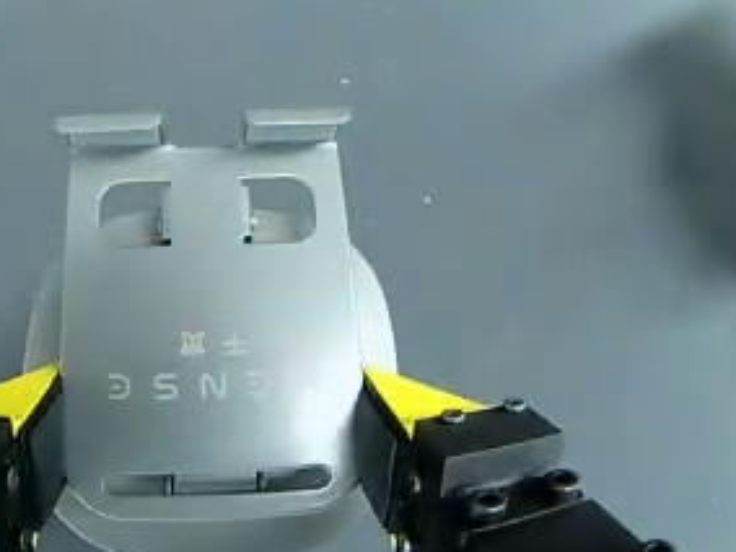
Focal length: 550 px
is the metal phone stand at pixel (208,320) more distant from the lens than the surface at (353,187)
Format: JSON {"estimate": false}
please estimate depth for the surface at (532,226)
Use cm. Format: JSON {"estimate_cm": 25}
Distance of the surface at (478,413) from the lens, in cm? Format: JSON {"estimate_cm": 9}
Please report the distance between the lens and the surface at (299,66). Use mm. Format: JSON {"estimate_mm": 254}
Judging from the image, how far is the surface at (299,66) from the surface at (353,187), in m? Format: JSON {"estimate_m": 0.07}
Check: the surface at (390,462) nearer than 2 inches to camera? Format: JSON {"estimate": false}
